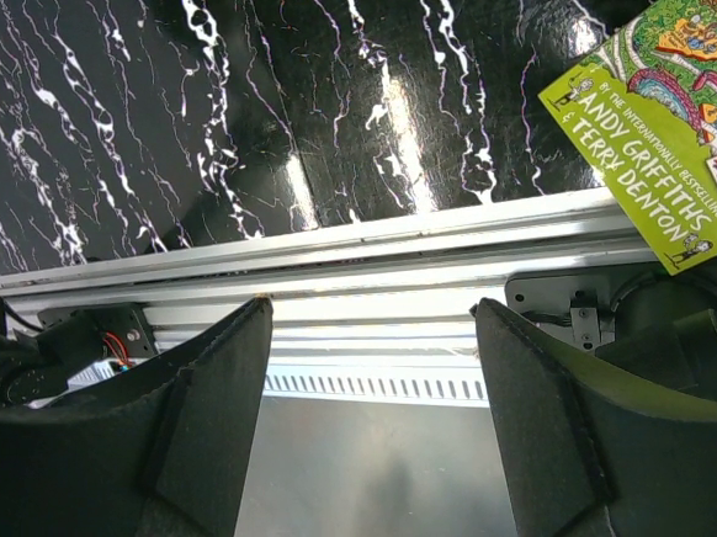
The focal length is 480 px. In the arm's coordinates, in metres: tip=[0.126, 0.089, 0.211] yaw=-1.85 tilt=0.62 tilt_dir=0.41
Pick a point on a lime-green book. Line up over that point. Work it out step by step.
Lime-green book: pixel (662, 109)
Where the gripper would land: (502, 165)
Gap right in the picture ≈ 0.084 m
Gap up in the picture ≈ 0.044 m
Picture right, in the arm's axes = (cos(yaw), sin(yaw)) = (cos(-1.85), sin(-1.85)) = (-0.276, -0.961)
Picture up, in the arm's axes = (-sin(yaw), cos(yaw)) = (0.961, -0.276)
Move = gap right * picture right + gap up * picture up = 0.084 * (-0.276, -0.961) + 0.044 * (0.961, -0.276) = (0.019, -0.093) m
Target = tip + move = (0.126, 0.089) + (0.019, -0.093) = (0.145, -0.004) m
Distance to move = sqrt(0.019^2 + (-0.093)^2) = 0.095 m
Lined up already (within 0.02 m)? 0.095 >= 0.02, so no
